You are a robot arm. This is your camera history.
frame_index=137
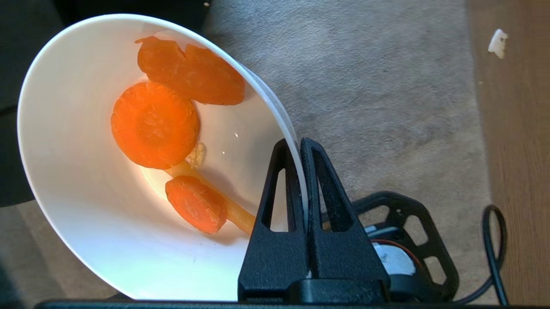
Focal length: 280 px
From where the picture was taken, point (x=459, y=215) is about 87.1 centimeters away.
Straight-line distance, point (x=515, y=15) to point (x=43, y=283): 173.5 centimeters.
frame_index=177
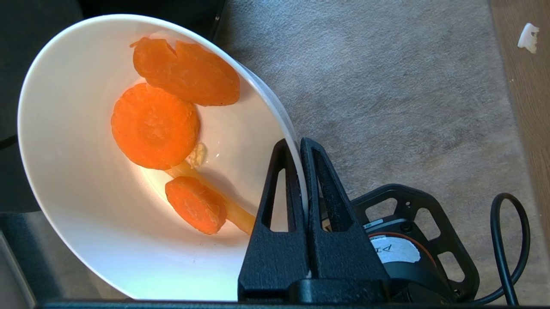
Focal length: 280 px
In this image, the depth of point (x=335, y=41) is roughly 75.2 centimeters.
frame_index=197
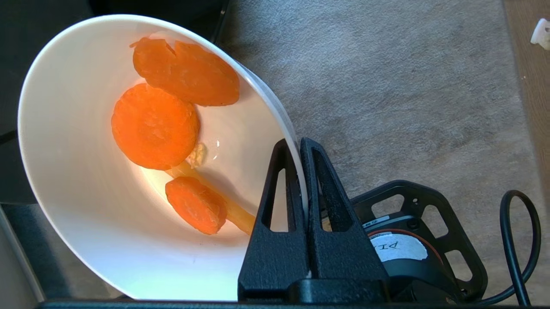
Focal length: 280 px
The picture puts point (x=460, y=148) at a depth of 76.1 centimeters.
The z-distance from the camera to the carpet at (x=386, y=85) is 75.7 centimeters.
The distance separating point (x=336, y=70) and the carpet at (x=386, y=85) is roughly 14.2 centimeters.
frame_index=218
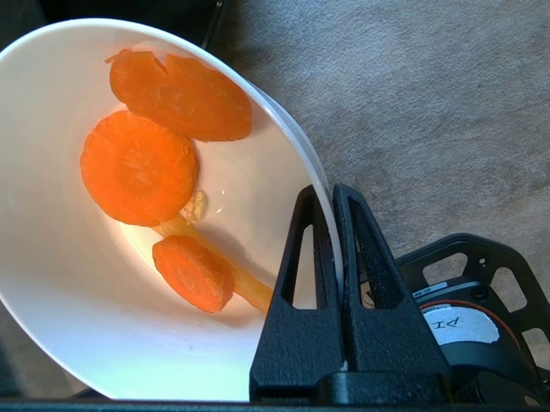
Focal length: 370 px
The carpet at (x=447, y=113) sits 72.7 centimeters from the camera.
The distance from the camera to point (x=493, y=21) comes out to 66.8 centimeters.
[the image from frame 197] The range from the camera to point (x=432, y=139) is 76.8 centimeters.
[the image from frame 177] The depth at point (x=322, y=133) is 81.9 centimeters.
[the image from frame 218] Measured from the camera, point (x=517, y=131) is 70.3 centimeters away.
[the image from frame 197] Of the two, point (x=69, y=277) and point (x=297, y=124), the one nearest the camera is point (x=297, y=124).
